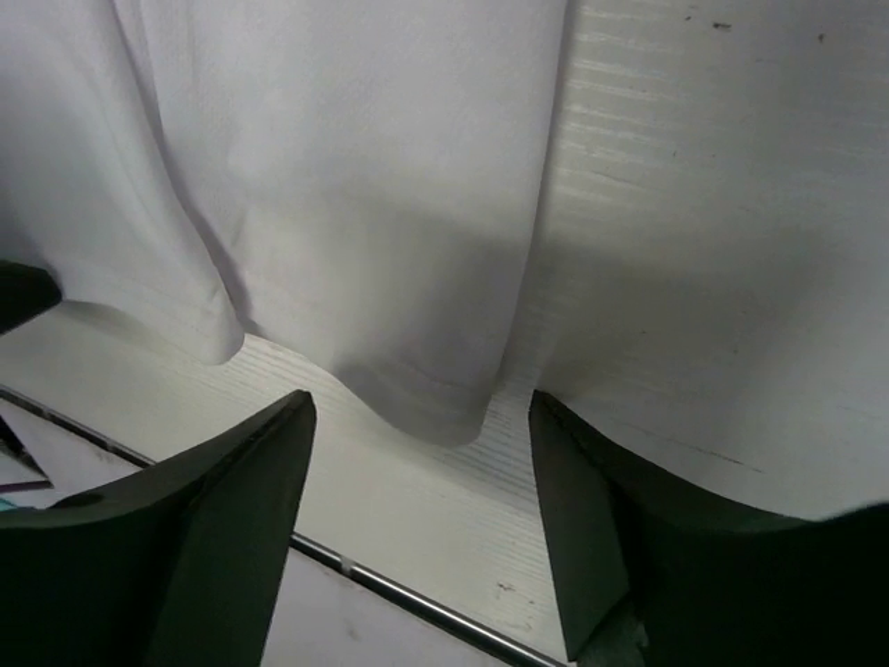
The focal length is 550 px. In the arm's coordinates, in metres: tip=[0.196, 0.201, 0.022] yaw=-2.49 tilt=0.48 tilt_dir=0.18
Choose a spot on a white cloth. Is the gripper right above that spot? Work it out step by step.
White cloth: pixel (316, 170)
Spot straight below the gripper: (443, 371)
Error right in the picture ≈ -0.035 m
Error up in the picture ≈ 0.055 m
Picture right, in the arm's axes = (cos(yaw), sin(yaw)) = (cos(-2.49), sin(-2.49)) = (-0.795, -0.606)
Picture up, in the arm's axes = (-sin(yaw), cos(yaw)) = (0.606, -0.795)
Move = error right * picture right + error up * picture up = -0.035 * (-0.795, -0.606) + 0.055 * (0.606, -0.795) = (0.061, -0.023) m
New position = tip + move = (0.196, 0.201) + (0.061, -0.023) = (0.257, 0.178) m
Length of the move = sqrt(0.061^2 + (-0.023)^2) = 0.065 m
Lined up (within 0.02 m)? 0.065 >= 0.02, so no
